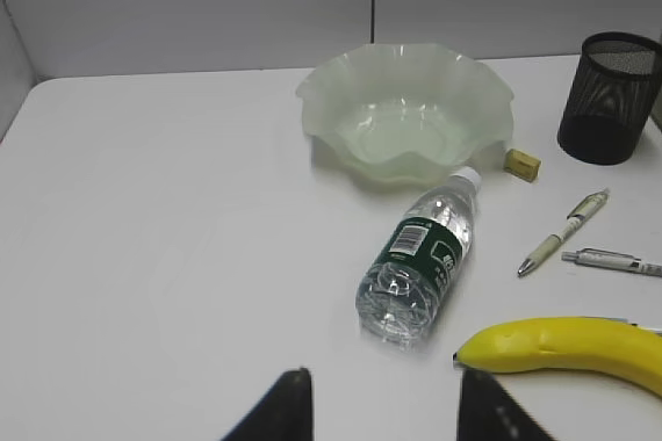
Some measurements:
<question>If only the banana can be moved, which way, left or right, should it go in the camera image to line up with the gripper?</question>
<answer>Left.</answer>
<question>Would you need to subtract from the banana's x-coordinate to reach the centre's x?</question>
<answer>Yes.</answer>
